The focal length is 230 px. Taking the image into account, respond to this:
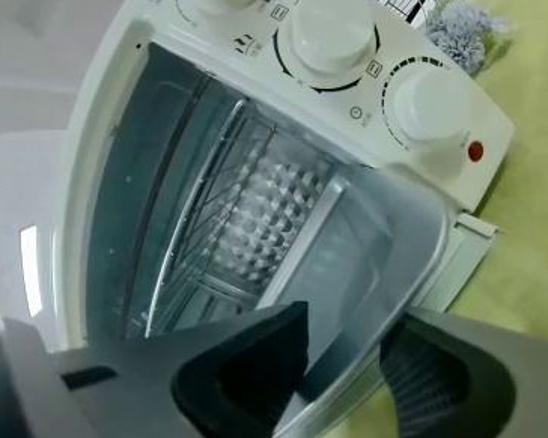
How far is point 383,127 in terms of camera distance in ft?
0.341

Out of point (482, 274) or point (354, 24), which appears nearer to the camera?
point (354, 24)

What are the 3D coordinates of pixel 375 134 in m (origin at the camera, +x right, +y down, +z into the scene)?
(0.052, -0.045, 0.106)

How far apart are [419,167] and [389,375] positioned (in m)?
0.110

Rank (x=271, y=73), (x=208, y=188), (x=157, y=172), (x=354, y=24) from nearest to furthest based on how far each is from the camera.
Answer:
(x=354, y=24), (x=271, y=73), (x=157, y=172), (x=208, y=188)

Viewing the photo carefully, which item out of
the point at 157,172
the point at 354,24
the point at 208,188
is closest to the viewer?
the point at 354,24

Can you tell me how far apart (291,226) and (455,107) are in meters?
0.340

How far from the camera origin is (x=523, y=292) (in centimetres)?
7.7

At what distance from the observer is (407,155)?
0.107 meters

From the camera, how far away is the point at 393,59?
0.299 ft

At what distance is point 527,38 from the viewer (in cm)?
9.8

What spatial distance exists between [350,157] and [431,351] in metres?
0.110

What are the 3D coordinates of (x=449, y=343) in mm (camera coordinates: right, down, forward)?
(47, 38, 49)

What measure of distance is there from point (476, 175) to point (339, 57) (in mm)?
112

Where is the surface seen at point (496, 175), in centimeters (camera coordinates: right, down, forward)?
(17.2, -3.2, 12.1)

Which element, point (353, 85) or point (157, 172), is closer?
point (353, 85)

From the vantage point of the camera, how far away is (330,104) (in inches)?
4.11

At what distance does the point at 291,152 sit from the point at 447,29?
0.295 meters

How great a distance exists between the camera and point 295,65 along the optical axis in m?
0.100

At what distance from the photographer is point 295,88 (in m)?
0.104

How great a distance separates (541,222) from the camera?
0.076 metres

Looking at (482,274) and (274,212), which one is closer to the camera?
(482,274)

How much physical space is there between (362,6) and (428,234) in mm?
110
